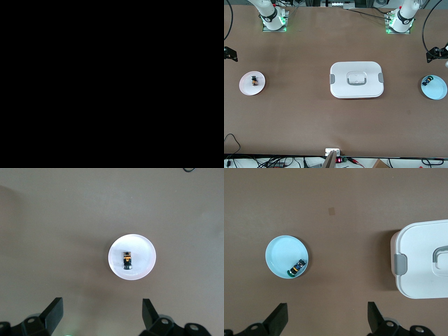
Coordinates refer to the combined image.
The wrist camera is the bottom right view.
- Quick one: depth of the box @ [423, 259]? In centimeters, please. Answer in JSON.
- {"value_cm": 39.9}
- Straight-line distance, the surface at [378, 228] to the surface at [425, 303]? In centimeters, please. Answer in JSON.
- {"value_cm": 38.2}
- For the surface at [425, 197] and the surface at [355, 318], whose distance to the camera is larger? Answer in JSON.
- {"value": "surface at [355, 318]"}
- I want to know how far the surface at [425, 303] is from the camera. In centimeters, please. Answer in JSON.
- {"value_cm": 57.8}
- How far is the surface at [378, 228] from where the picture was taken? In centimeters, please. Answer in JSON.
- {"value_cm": 54.4}
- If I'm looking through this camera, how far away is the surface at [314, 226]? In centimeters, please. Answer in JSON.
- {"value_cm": 55.9}
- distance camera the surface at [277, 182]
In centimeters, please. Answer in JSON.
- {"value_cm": 54.2}
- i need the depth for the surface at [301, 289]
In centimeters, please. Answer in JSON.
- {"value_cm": 60.5}
